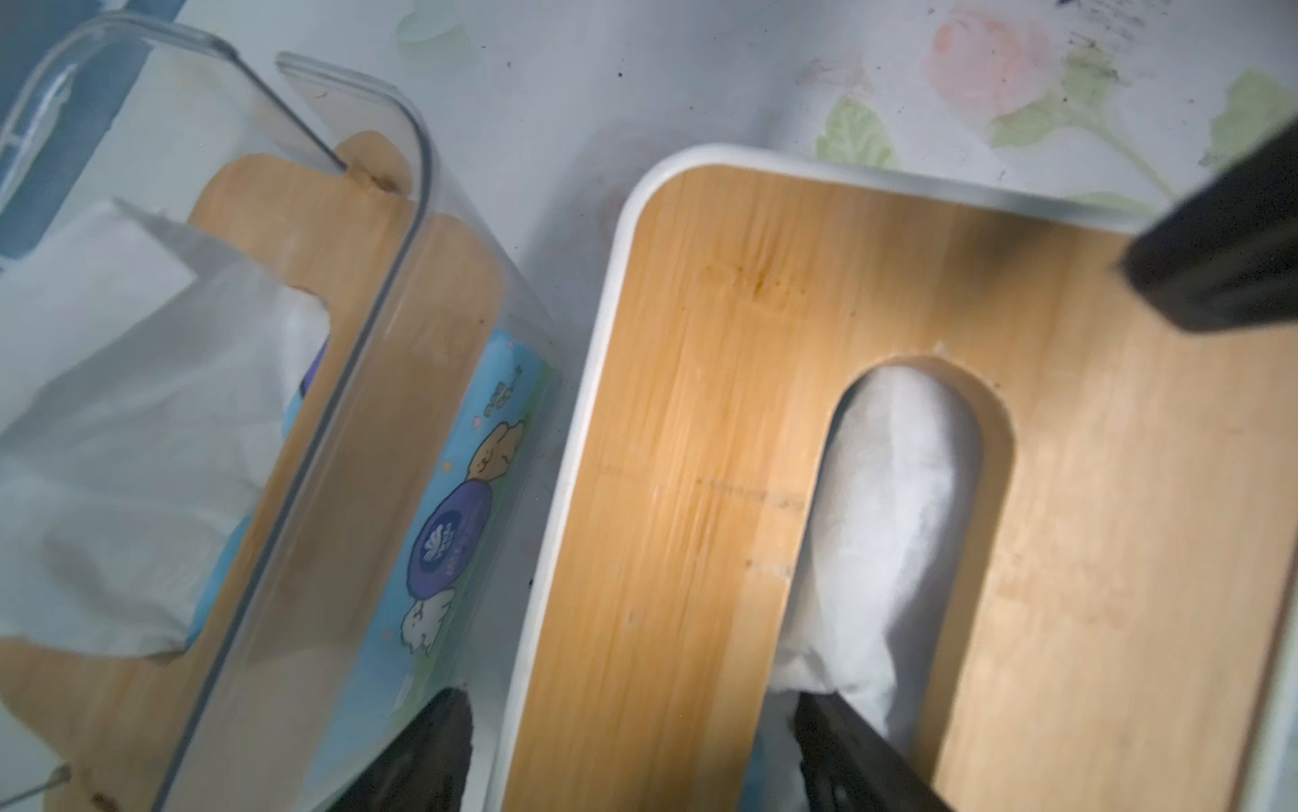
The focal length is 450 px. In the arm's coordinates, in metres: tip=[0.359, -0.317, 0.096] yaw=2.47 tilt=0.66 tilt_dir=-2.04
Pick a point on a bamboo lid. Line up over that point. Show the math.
Bamboo lid: pixel (701, 353)
Going straight down, the gripper lands at: (634, 693)
Gap right in the image ~ 0.016 m
Gap up in the image ~ 0.063 m
Image right, in the arm's axes = (cos(yaw), sin(yaw)) = (cos(2.47), sin(2.47)) = (-0.783, 0.622)
Image up, in the arm's axes = (-sin(yaw), cos(yaw)) = (-0.622, -0.783)
Move = gap right * image right + gap up * image up = 0.016 * (-0.783, 0.622) + 0.063 * (-0.622, -0.783) = (-0.052, -0.039) m
New position = tip + move = (0.359, -0.317) + (-0.052, -0.039) = (0.307, -0.356) m
Length of the move = sqrt((-0.052)**2 + (-0.039)**2) = 0.065 m
Lined up before the move (within 0.02 m)? 0.065 >= 0.02, so no
